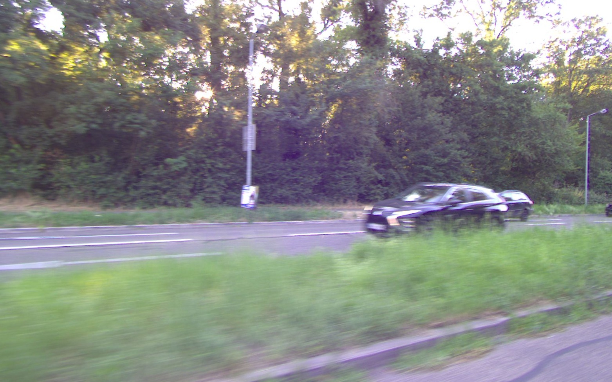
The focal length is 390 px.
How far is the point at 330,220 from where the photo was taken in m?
16.0

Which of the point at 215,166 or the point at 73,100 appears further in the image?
the point at 215,166

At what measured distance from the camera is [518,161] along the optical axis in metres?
30.7

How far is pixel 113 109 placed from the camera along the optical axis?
15874 mm

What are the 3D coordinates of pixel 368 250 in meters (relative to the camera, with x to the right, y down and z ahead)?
(1.04, 0.96, 6.52)

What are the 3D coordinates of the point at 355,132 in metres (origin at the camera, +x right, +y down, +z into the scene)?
(2.74, -3.10, 21.41)

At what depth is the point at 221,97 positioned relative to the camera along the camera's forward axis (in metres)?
18.2

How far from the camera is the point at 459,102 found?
95.7ft

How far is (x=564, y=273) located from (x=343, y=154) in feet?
61.9

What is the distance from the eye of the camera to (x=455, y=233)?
7.99 m

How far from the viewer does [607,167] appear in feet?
155

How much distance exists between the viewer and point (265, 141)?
807 inches

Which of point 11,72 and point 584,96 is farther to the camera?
point 584,96

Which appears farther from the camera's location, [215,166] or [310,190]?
[310,190]

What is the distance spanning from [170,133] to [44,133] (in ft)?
18.6

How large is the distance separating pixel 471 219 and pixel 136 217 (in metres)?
10.4

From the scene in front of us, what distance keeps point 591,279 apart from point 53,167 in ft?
60.2

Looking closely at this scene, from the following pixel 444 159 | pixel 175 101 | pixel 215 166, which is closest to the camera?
pixel 175 101

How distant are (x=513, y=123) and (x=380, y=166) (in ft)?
41.8

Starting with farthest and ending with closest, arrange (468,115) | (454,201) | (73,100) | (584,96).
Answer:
1. (584,96)
2. (468,115)
3. (73,100)
4. (454,201)

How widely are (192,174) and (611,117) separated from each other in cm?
4615

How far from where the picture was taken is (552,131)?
97.1 feet

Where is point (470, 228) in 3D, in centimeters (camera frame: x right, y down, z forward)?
(309, 67, 738)
